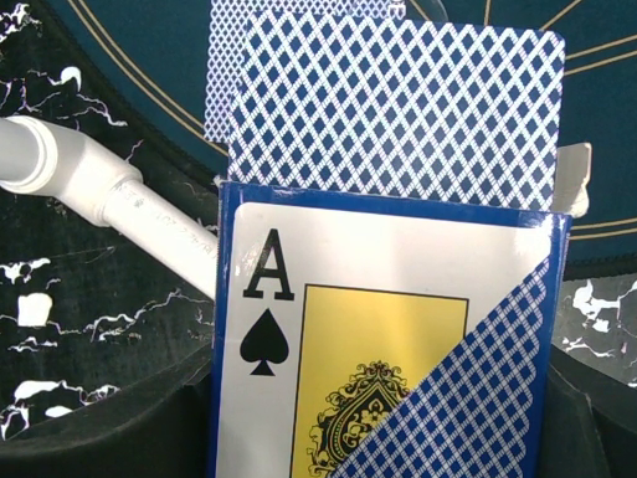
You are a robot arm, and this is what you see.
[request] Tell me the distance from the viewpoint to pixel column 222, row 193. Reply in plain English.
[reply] I'd say 0.102m.
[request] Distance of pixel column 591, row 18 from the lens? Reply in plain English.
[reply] Roughly 0.241m from the viewpoint.
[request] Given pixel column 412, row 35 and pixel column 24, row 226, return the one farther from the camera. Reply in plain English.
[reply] Pixel column 24, row 226, by depth.
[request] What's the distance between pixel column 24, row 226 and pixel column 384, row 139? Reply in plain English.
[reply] About 0.266m, straight-line.
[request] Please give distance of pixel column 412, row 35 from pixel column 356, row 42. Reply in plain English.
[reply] 0.011m
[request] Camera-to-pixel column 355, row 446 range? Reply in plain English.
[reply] I'd estimate 0.099m.
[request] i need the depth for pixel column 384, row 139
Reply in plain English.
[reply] I'd estimate 0.101m.
